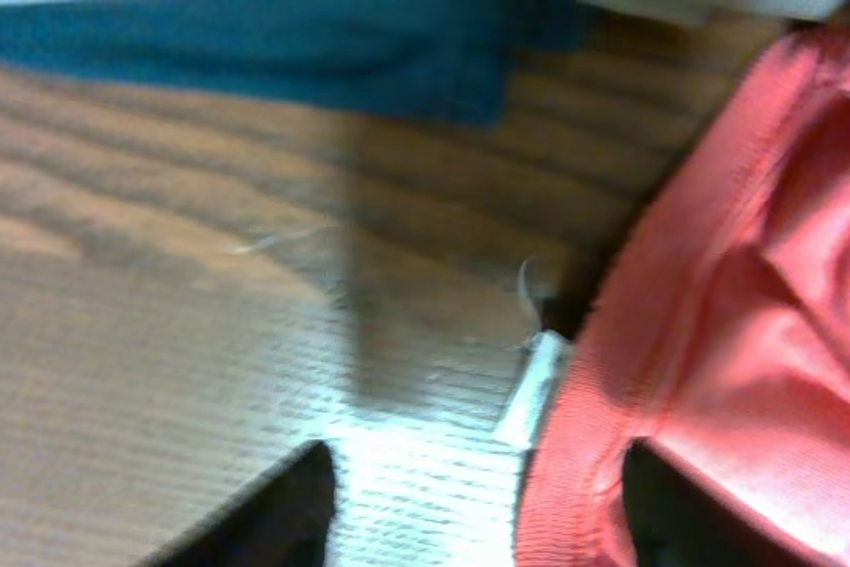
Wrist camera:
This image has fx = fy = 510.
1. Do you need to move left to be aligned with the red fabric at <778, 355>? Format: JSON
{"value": false}
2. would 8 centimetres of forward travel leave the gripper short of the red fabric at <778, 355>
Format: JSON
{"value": false}
